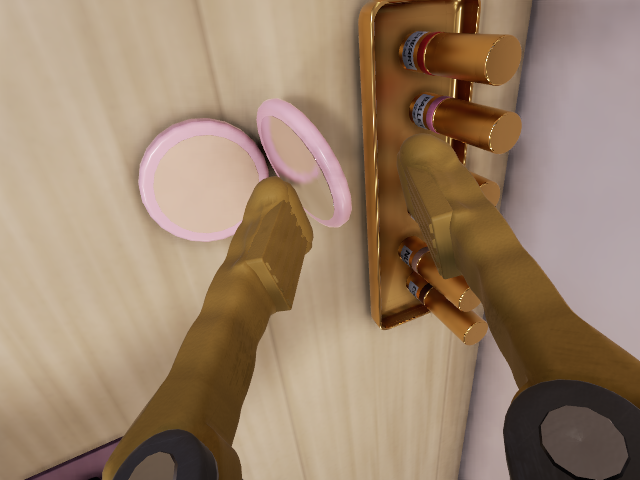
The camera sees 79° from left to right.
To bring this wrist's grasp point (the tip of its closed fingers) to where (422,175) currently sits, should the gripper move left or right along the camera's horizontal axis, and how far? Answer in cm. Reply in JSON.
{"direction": "right", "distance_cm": 1.8}

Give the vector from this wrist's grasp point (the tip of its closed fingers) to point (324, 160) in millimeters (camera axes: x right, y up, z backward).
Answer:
(-9, 18, -31)

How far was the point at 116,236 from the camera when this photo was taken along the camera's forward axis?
0.224 meters

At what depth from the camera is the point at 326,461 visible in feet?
1.370

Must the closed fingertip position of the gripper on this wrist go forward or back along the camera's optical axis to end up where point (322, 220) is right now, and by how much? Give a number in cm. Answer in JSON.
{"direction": "forward", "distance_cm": 7.5}

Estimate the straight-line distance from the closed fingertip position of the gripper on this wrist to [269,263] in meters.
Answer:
0.043

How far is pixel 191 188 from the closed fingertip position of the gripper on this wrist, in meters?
0.117

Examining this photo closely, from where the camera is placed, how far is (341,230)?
0.286 m

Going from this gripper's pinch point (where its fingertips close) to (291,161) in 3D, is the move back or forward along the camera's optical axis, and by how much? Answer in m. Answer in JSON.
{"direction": "forward", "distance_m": 0.060}

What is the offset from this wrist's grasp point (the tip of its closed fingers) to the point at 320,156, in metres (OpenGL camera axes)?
(-0.011, 0.020, -0.031)

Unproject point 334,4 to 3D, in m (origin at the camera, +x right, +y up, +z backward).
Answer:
(0.008, 0.129, -0.214)

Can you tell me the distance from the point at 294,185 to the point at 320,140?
0.052m

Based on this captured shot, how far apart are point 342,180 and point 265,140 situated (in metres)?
0.060

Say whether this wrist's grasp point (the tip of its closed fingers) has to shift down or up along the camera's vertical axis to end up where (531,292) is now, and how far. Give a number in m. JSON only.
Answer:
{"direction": "down", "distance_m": 0.025}

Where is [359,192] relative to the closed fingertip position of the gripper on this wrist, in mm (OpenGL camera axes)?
(17, 18, -143)

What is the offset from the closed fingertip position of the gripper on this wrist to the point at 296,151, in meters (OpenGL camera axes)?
(-0.022, 0.026, -0.047)

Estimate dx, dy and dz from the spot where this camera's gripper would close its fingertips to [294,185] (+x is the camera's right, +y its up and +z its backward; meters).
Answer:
(-0.025, 0.014, -0.078)

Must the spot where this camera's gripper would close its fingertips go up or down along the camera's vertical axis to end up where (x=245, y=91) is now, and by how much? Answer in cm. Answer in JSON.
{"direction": "up", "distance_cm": 6.7}

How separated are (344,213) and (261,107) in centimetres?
6.4

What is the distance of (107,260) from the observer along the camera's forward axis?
229mm
